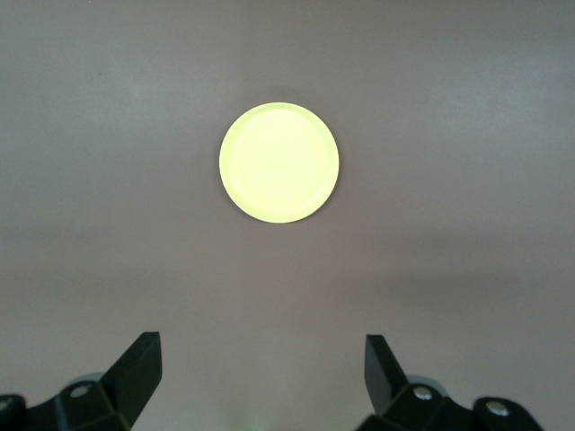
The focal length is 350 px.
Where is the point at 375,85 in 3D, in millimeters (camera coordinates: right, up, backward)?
(130, 200, -528)

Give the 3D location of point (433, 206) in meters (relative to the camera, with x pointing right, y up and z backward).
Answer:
(0.230, 0.016, -0.556)

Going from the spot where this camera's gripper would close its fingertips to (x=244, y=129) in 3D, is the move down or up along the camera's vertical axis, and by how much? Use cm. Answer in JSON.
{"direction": "up", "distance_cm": 19.4}

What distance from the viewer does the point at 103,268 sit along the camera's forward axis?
585 mm

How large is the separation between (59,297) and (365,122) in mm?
591

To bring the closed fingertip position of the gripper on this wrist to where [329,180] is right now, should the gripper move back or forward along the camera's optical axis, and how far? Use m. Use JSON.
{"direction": "forward", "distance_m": 0.381}

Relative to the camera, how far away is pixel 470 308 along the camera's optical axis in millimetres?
579

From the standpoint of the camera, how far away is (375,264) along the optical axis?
0.57 meters

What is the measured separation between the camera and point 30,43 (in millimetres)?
528

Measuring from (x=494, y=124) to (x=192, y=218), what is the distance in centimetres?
49.9

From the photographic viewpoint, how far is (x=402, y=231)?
56.3 cm

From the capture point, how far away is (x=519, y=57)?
516mm

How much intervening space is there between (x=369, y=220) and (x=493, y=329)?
11.22 inches

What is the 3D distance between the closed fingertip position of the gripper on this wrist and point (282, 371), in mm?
487

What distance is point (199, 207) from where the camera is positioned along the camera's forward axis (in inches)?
22.26

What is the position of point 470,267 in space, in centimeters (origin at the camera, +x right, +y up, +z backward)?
(29.7, -8.3, -56.9)

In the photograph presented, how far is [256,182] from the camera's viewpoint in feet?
1.81

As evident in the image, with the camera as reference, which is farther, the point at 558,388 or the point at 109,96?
the point at 558,388

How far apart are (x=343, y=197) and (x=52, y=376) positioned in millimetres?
607

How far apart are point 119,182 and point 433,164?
503 mm

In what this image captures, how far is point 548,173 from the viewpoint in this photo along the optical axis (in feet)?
1.78

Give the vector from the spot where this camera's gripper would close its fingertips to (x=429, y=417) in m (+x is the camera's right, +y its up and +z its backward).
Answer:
(0.050, 0.004, 0.069)

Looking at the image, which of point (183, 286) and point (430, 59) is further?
point (183, 286)

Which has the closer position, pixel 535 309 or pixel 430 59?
pixel 430 59

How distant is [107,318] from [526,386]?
737mm
